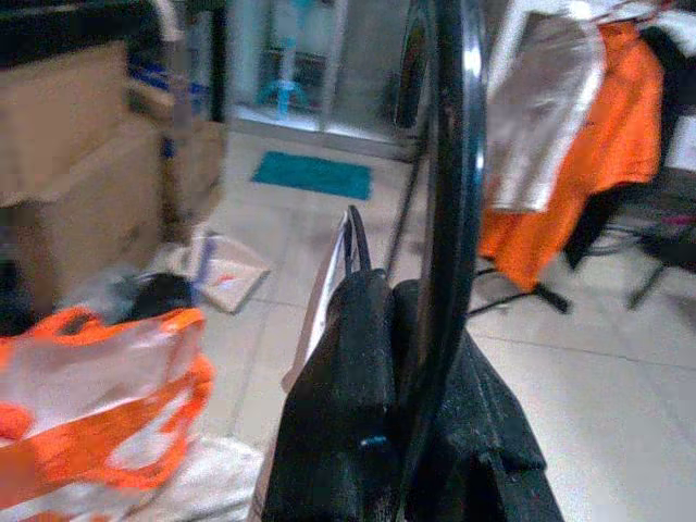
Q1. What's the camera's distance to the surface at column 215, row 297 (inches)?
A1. 47.7

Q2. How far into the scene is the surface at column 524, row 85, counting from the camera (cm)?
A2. 102.5

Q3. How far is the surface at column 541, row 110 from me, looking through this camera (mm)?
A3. 1009

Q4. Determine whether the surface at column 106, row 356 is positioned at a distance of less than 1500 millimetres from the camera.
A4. Yes.

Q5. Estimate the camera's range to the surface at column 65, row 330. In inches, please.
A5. 26.7

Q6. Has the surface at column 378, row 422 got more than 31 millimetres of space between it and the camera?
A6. Yes.

